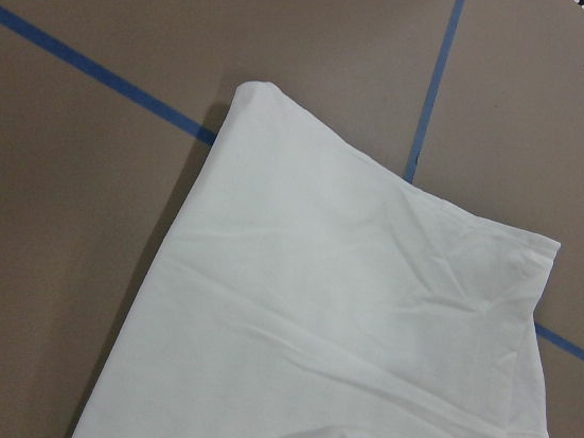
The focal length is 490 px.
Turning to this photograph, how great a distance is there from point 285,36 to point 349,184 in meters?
0.130

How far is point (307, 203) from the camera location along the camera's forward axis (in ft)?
1.208

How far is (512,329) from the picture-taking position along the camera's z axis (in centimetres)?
42.6

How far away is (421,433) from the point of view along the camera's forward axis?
0.371 m

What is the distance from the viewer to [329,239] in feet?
1.213

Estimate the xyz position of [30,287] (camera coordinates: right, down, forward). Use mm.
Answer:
(-150, 39, 285)

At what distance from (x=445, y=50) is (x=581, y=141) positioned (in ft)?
0.647

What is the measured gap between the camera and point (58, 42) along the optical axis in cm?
32.0

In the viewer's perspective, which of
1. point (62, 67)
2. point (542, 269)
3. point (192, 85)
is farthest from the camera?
point (542, 269)

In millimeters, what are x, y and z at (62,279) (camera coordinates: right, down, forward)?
(-135, 36, 292)

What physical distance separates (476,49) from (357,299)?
298 mm

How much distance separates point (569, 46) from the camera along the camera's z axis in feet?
1.857

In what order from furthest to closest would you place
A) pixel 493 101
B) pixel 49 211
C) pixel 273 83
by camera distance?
pixel 493 101
pixel 273 83
pixel 49 211

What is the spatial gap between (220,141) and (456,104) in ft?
0.796

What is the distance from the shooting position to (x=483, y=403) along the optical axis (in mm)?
399

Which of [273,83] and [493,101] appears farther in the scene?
[493,101]

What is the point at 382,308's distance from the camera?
377 mm

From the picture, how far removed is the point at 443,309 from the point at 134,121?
0.278 meters

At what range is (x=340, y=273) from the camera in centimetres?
36.8

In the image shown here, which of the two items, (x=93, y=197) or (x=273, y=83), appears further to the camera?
(x=273, y=83)

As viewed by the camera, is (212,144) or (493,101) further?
(493,101)

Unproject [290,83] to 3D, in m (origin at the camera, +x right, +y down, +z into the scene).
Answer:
(-0.001, -0.107, 0.389)

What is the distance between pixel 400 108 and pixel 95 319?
298 mm
